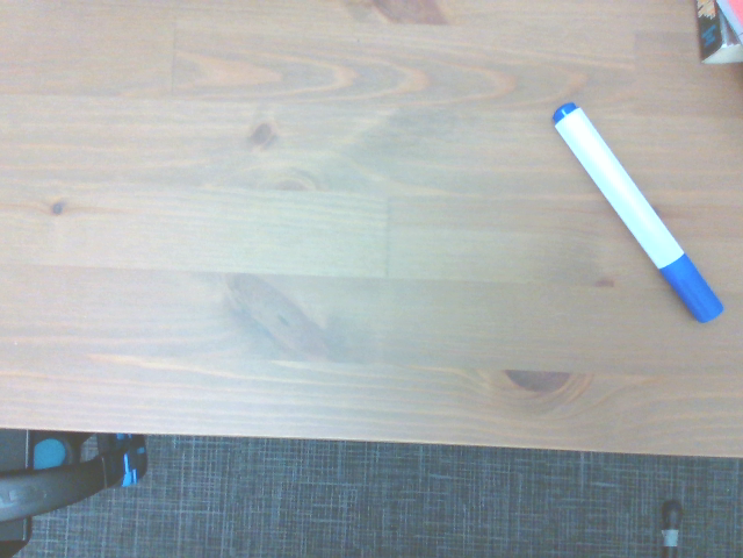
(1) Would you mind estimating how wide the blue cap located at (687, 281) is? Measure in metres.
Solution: 0.014 meters.
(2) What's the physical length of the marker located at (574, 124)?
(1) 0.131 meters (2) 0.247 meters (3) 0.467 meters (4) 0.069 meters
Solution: (1)
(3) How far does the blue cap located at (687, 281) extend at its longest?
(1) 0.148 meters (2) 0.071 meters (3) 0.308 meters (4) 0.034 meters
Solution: (4)
